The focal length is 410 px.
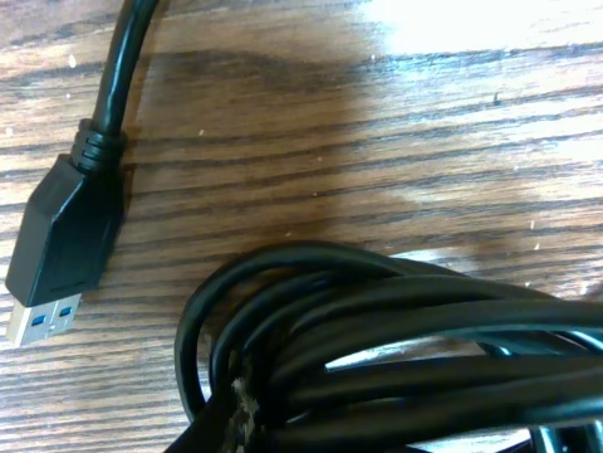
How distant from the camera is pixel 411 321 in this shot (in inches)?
2.80

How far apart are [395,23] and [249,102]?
0.096 feet

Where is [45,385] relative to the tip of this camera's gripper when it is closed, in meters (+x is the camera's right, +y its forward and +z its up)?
(-0.060, 0.005, -0.007)

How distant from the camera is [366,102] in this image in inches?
3.04

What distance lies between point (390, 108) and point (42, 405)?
11.2cm

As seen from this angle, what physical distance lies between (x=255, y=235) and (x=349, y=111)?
0.104ft

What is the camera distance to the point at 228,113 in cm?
7.7

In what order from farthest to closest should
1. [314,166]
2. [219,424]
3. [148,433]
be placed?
[148,433]
[314,166]
[219,424]

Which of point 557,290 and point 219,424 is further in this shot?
point 557,290

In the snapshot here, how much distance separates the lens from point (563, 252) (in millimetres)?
90

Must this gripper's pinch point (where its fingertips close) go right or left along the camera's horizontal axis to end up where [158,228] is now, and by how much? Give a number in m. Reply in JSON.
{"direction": "left", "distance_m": 0.025}

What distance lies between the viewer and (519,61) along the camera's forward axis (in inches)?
2.96

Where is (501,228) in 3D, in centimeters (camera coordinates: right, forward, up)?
(4.2, 8.7, 0.0)

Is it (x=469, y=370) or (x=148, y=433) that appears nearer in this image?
(x=469, y=370)

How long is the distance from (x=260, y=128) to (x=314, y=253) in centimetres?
2.7

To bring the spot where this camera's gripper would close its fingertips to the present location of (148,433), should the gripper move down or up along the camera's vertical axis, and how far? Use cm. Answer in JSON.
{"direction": "down", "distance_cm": 2.2}

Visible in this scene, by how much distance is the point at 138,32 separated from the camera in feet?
0.225

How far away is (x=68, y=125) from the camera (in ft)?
0.252

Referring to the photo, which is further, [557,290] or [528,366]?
[557,290]

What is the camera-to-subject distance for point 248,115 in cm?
7.7

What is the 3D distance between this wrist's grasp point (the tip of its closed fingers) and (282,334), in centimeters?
1.6

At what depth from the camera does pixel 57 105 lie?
0.248 feet

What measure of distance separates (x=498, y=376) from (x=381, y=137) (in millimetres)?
46

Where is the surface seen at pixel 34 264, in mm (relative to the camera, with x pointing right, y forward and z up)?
(-48, 71, -7)

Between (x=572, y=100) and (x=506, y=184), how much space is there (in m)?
0.019

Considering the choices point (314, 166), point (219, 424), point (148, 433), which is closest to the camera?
point (219, 424)

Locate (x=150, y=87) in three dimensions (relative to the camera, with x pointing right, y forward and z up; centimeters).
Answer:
(-2.8, 7.5, 2.6)
